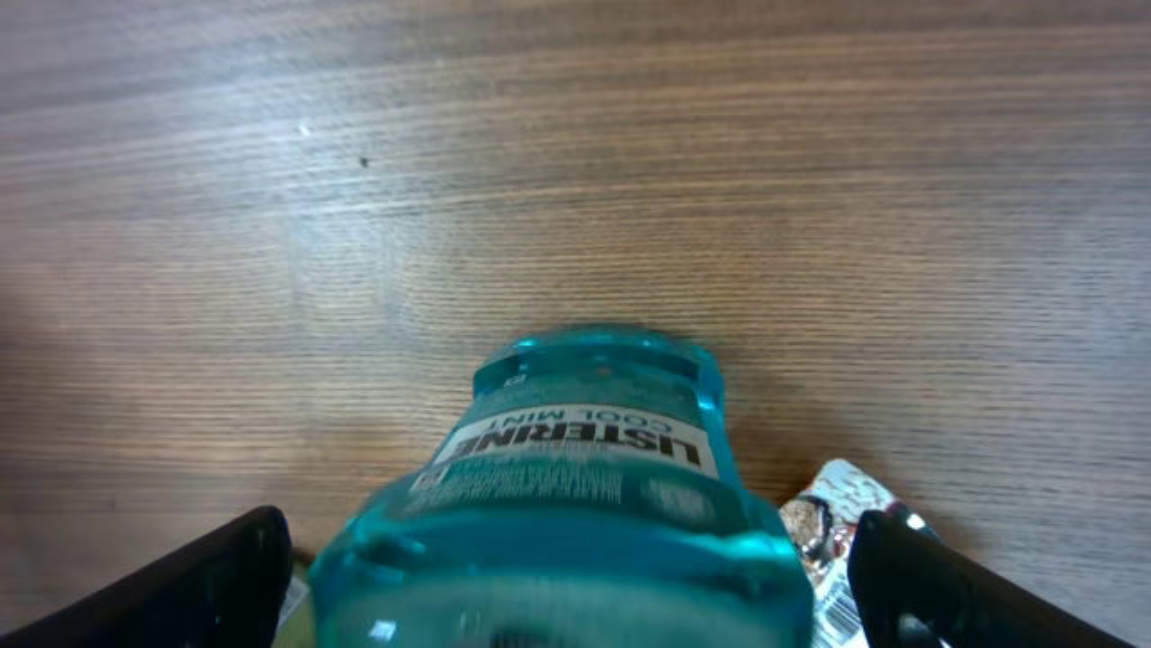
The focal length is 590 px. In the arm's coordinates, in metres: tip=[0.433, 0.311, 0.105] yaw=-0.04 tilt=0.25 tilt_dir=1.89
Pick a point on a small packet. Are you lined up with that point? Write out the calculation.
Small packet: pixel (820, 513)
Going straight down, the gripper lands at: (568, 536)
Offset right in the image ~ 0.071 m
Offset up in the image ~ -0.041 m, ignoring height (the point only appears above the landing spot because of the viewpoint)
Image right, in the arm's axes = (cos(yaw), sin(yaw)) = (cos(-0.04), sin(-0.04)) = (0.999, -0.040)
Image up, in the arm's axes = (-sin(yaw), cos(yaw)) = (0.040, 0.999)
Move = offset right * image right + offset up * image up = 0.071 * (0.999, -0.040) + (-0.041) * (0.040, 0.999) = (0.069, -0.044) m
Target = tip + move = (0.433, 0.311) + (0.069, -0.044) = (0.502, 0.267) m
Distance to move = sqrt(0.069**2 + (-0.044)**2) = 0.082 m
Lined up (within 0.02 m)? 0.082 >= 0.02, so no
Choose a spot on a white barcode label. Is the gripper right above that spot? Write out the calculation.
White barcode label: pixel (837, 614)
Going straight down, the gripper lands at: (568, 536)
Offset right in the image ~ 0.078 m
Offset up in the image ~ -0.074 m
Image right, in the arm's axes = (cos(yaw), sin(yaw)) = (cos(-0.04), sin(-0.04)) = (0.999, -0.040)
Image up, in the arm's axes = (-sin(yaw), cos(yaw)) = (0.040, 0.999)
Move = offset right * image right + offset up * image up = 0.078 * (0.999, -0.040) + (-0.074) * (0.040, 0.999) = (0.075, -0.077) m
Target = tip + move = (0.433, 0.311) + (0.075, -0.077) = (0.508, 0.234) m
Distance to move = sqrt(0.075**2 + (-0.077)**2) = 0.107 m
Lined up (within 0.02 m)? 0.107 >= 0.02, so no
